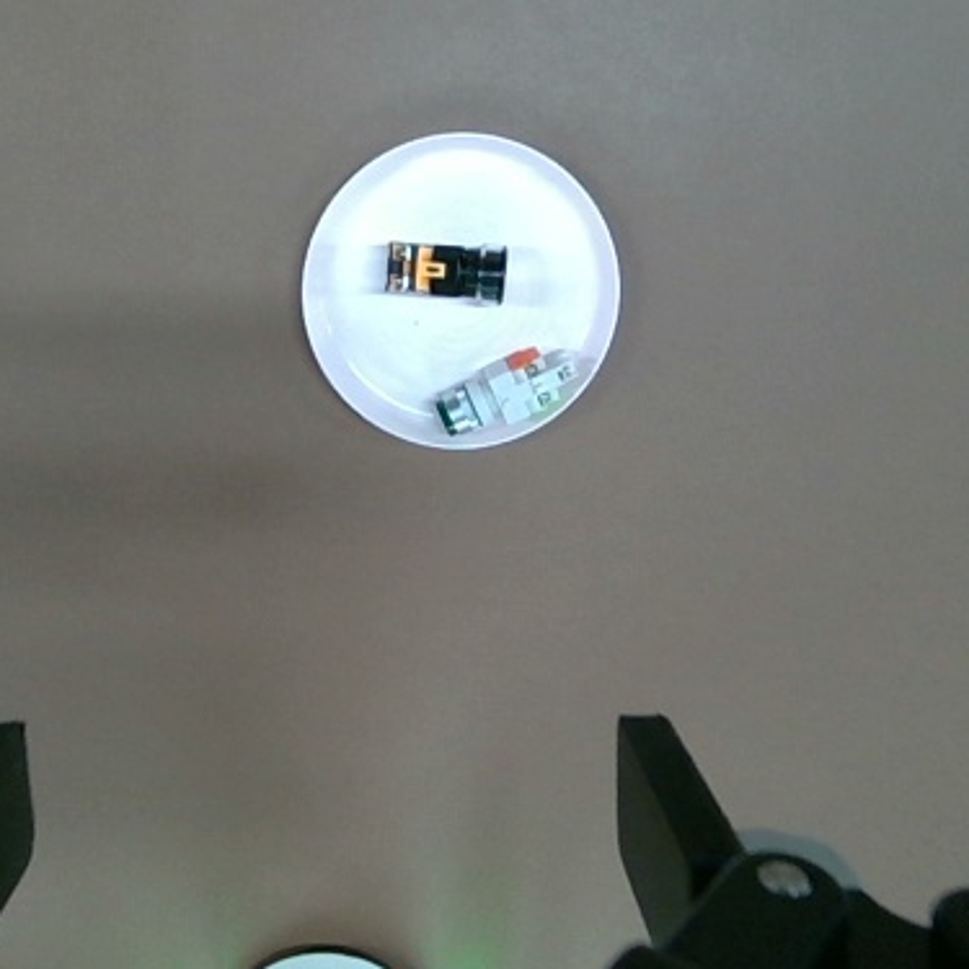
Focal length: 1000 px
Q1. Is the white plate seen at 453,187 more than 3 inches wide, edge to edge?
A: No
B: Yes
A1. B

